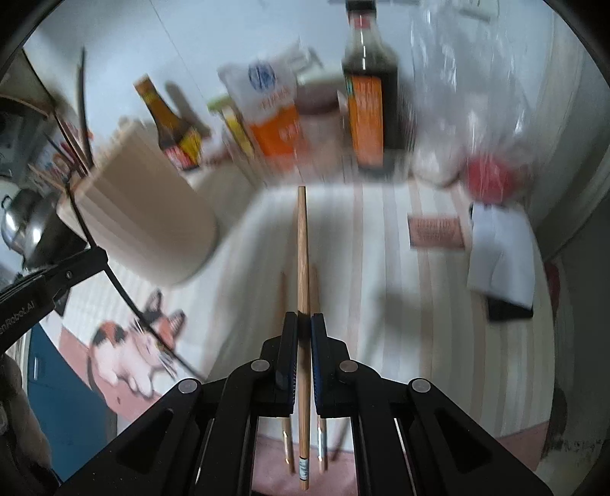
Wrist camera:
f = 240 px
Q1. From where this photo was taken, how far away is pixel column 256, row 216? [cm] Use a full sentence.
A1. Seen from the camera, pixel column 256, row 216 lies at a depth of 33.6 centimetres.

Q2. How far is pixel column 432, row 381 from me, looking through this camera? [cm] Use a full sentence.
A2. Relative to the camera, pixel column 432, row 381 sits at a depth of 18.8 centimetres.

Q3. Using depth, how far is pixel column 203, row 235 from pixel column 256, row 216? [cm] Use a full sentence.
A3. The distance of pixel column 203, row 235 from pixel column 256, row 216 is about 8.2 centimetres.

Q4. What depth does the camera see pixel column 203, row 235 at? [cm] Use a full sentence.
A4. From the lens, pixel column 203, row 235 is about 30.4 centimetres away.

